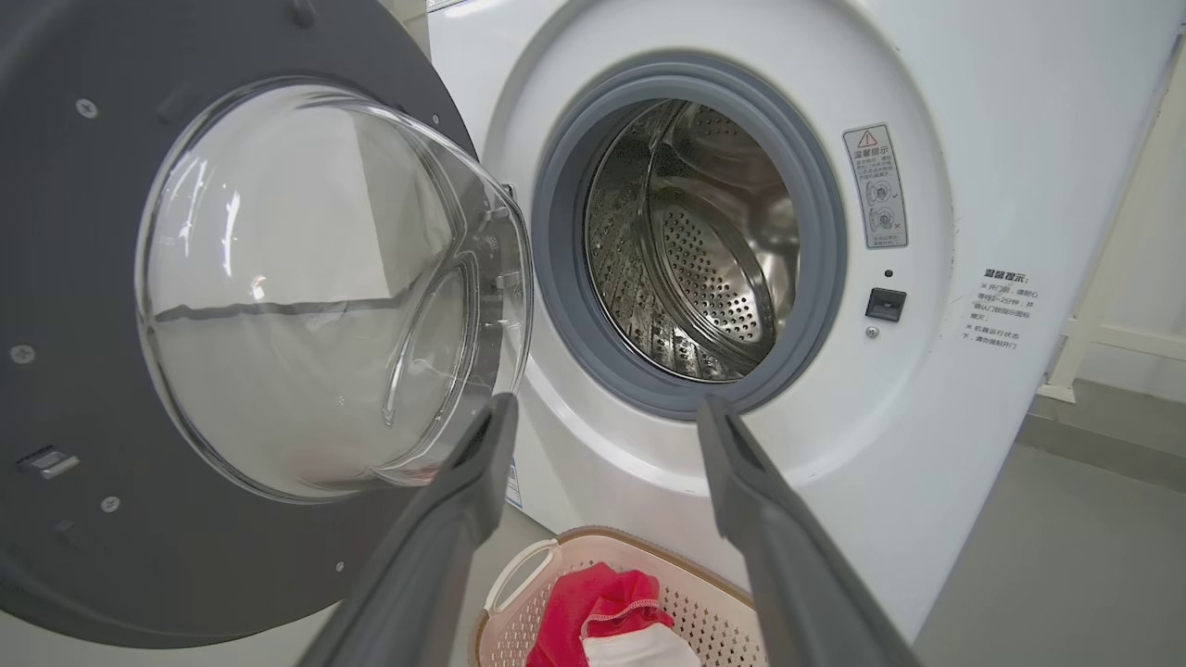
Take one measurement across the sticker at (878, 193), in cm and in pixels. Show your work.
True size ~ 8.1 cm
Edges: (865, 128), (890, 246)
Size in pixels = sqrt((890 - 865)**2 + (246 - 128)**2) = 121 px
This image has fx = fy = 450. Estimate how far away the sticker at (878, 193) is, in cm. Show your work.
Depth = focal length * true size / size in pixels = 450 * 8.1 / 121 = 30.1 cm
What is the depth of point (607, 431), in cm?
55.1
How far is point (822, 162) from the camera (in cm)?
31.9
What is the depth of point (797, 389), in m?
0.384
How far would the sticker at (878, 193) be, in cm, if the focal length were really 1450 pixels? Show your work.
Depth = focal length * true size / size in pixels = 1450 * 8.1 / 121 = 97.1 cm
